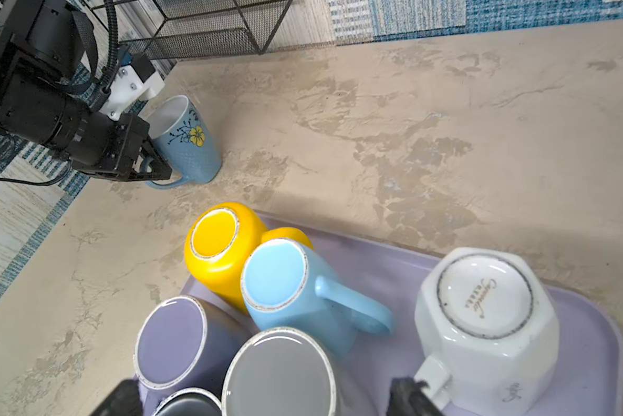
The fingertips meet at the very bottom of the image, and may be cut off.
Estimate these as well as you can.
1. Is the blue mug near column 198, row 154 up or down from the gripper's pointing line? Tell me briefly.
It's down.
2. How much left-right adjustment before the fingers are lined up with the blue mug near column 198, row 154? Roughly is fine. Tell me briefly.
That's 9 cm to the left.
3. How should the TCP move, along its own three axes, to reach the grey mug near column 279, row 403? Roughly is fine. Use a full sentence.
Move 1 cm to the right, 11 cm down and 8 cm forward.
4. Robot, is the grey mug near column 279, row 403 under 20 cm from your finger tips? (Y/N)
Y
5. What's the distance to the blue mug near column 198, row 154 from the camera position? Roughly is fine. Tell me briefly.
Maybe 49 cm.
